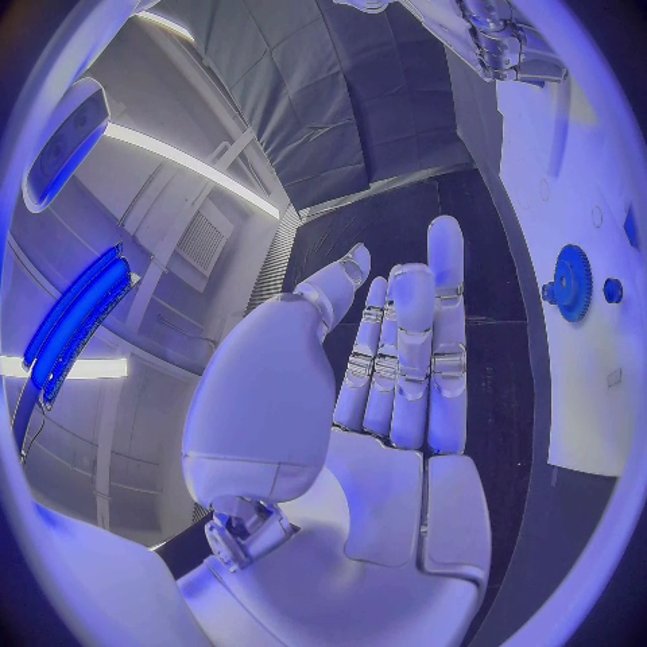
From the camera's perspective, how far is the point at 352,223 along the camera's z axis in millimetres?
928

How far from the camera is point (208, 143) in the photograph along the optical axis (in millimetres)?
1578

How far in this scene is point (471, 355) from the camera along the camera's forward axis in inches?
22.36

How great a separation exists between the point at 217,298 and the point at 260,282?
0.487 metres

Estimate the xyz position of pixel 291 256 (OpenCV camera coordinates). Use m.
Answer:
(-0.223, -0.351, 1.147)

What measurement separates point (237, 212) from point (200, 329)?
0.981 metres

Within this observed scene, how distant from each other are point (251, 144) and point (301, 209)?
171.0cm

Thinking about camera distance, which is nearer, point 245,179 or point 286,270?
point 286,270

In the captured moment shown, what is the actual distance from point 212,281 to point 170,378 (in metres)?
0.749

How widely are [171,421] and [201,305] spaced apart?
0.819 m

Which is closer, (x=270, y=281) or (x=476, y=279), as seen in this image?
(x=476, y=279)

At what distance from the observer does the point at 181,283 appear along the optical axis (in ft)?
3.986

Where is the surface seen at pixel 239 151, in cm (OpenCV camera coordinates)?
(-107.4, -170.8, 172.8)

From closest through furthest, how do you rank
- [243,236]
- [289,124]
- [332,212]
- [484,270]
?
[484,270] → [289,124] → [332,212] → [243,236]

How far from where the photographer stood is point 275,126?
0.759 meters

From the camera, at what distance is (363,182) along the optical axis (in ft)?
2.904

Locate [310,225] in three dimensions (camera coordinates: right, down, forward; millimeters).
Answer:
(-102, -520, 1137)

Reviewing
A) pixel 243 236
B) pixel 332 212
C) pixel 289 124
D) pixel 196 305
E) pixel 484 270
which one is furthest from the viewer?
pixel 243 236

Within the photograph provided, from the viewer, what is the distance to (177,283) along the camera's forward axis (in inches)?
46.91

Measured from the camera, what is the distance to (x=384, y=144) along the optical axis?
2.397 ft

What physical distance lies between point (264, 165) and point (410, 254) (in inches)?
84.53

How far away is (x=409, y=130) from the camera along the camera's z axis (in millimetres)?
643

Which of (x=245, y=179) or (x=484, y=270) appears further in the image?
(x=245, y=179)
